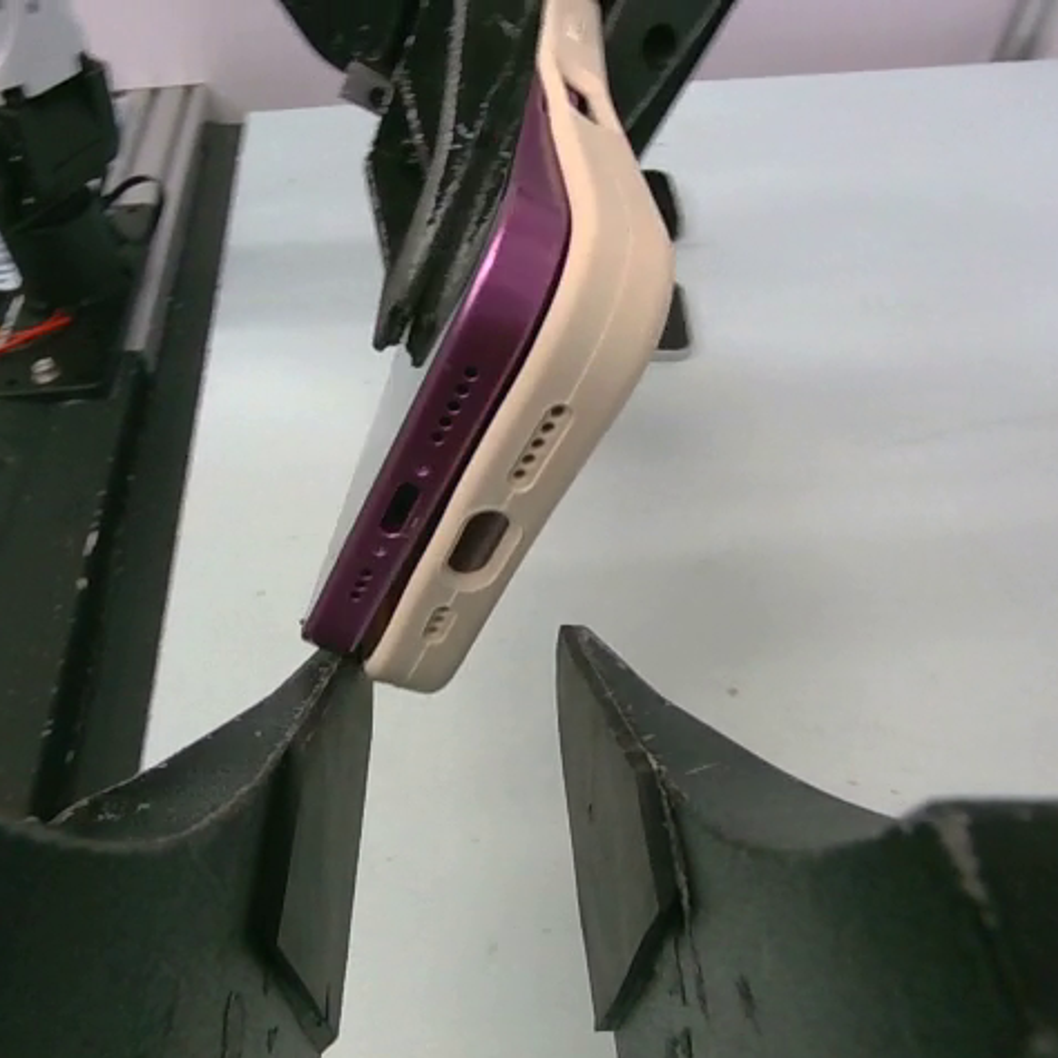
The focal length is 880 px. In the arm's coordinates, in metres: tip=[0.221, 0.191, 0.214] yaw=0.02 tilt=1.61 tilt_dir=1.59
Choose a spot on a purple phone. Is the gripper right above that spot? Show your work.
Purple phone: pixel (434, 411)
Going straight down, the gripper lands at: (465, 639)
Error right in the image ≈ -0.003 m
Error up in the image ≈ -0.009 m, ignoring height (the point only appears above the landing spot because of the viewpoint)
Image right, in the arm's axes = (cos(yaw), sin(yaw)) = (cos(0.02), sin(0.02)) = (1.000, 0.020)
Image up, in the arm's axes = (-sin(yaw), cos(yaw)) = (-0.020, 1.000)
Move = error right × image right + error up × image up = -0.003 × (1.000, 0.020) + (-0.009) × (-0.020, 1.000) = (-0.003, -0.009) m
Goal = tip + move = (0.221, 0.191) + (-0.003, -0.009) = (0.218, 0.182) m
Distance to move = √((-0.003)² + (-0.009)²) = 0.009 m
Lined up (within 0.02 m)? 0.009 < 0.02, so yes
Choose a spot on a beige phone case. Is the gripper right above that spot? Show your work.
Beige phone case: pixel (592, 347)
Going straight down, the gripper lands at: (465, 639)
Error right in the image ≈ 0.015 m
Error up in the image ≈ -0.006 m, ignoring height (the point only appears above the landing spot because of the viewpoint)
Image right, in the arm's axes = (cos(yaw), sin(yaw)) = (cos(0.02), sin(0.02)) = (1.000, 0.020)
Image up, in the arm's axes = (-sin(yaw), cos(yaw)) = (-0.020, 1.000)
Move = error right × image right + error up × image up = 0.015 × (1.000, 0.020) + (-0.006) × (-0.020, 1.000) = (0.015, -0.006) m
Goal = tip + move = (0.221, 0.191) + (0.015, -0.006) = (0.236, 0.185) m
Distance to move = √(0.015² + (-0.006)²) = 0.016 m
Lined up (within 0.02 m)? 0.016 < 0.02, so yes
